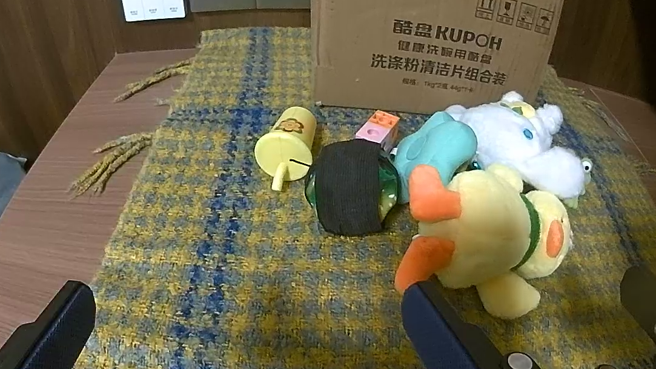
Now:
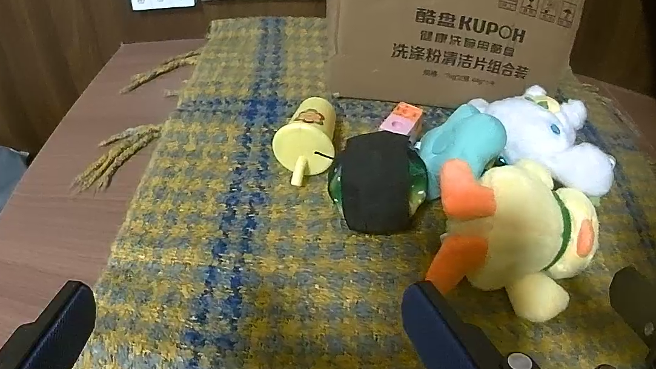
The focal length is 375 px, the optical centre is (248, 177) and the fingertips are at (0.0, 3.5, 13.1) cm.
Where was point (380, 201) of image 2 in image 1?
[354, 205]
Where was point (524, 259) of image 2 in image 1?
[492, 259]
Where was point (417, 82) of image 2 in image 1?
[397, 90]
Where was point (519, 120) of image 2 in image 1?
[493, 126]
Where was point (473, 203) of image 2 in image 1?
[440, 206]
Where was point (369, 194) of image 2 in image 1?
[344, 199]
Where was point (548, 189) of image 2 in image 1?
[516, 192]
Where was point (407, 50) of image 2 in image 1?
[385, 60]
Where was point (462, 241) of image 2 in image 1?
[430, 242]
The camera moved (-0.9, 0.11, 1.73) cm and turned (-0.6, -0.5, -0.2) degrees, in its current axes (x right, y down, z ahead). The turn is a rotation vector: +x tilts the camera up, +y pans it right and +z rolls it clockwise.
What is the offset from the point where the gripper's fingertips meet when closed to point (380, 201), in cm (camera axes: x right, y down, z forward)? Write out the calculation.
In image 1: (354, 205)
Lens distortion: too large to triangulate
Depth by eye ≈ 19.0 cm
Right of the camera ≈ 7.0 cm
Down from the camera ≈ 1.3 cm
From the fingertips = (right, down, depth) - fingertips = (7.0, 1.3, 19.0) - (0.0, 3.5, 13.1) = (7.0, -2.2, 5.9) cm
Between the fingers? no
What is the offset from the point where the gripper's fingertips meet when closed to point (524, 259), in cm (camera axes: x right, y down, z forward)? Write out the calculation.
In image 1: (492, 259)
Lens distortion: too large to triangulate
Depth by eye ≈ 15.5 cm
Right of the camera ≈ 14.6 cm
Down from the camera ≈ 4.4 cm
From the fingertips = (right, down, depth) - fingertips = (14.6, 4.4, 15.5) - (0.0, 3.5, 13.1) = (14.6, 0.9, 2.4) cm
Between the fingers? no
